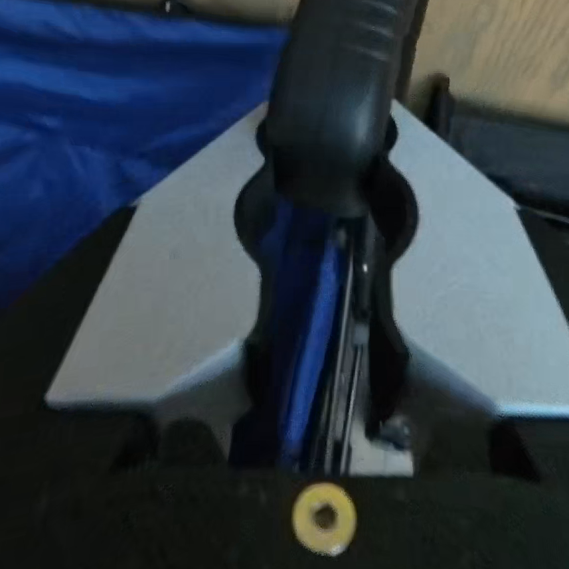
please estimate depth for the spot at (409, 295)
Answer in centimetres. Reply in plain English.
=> The camera is separated from the spot at (409, 295) by 7.9 cm.
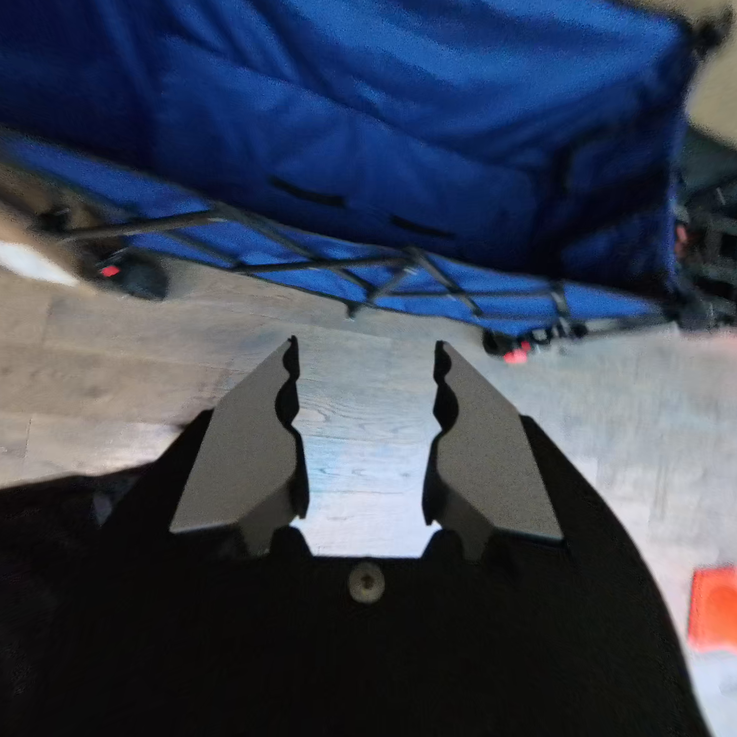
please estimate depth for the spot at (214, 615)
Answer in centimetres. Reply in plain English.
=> The camera is separated from the spot at (214, 615) by 4.6 cm.
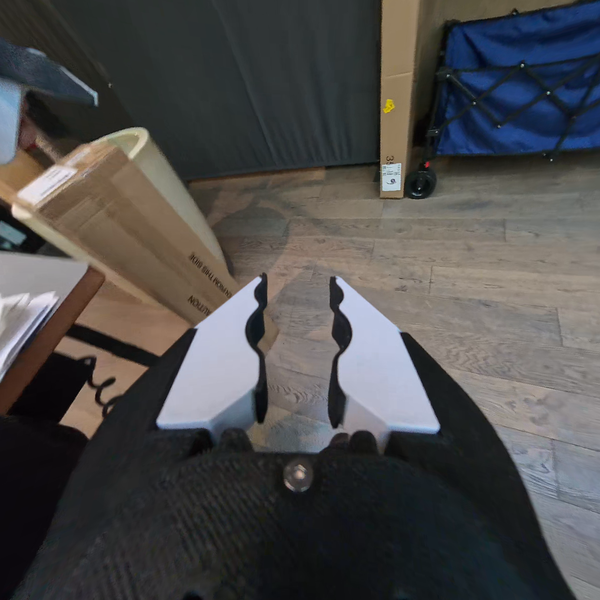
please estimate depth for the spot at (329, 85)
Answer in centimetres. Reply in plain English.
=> The camera is separated from the spot at (329, 85) by 142.6 cm.
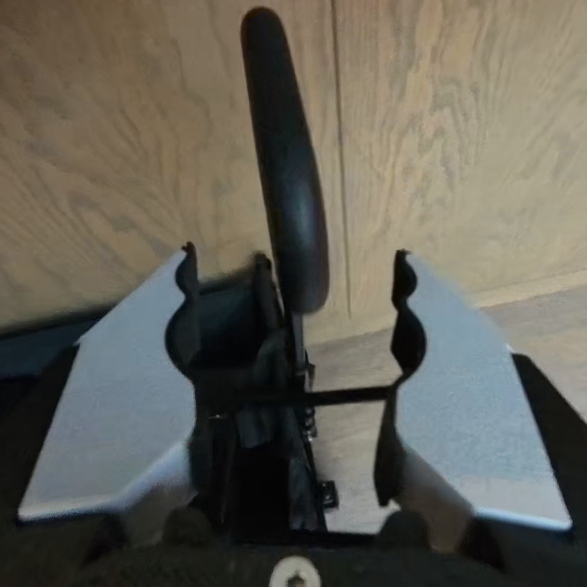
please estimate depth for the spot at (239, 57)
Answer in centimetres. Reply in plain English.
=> The camera is separated from the spot at (239, 57) by 39.4 cm.
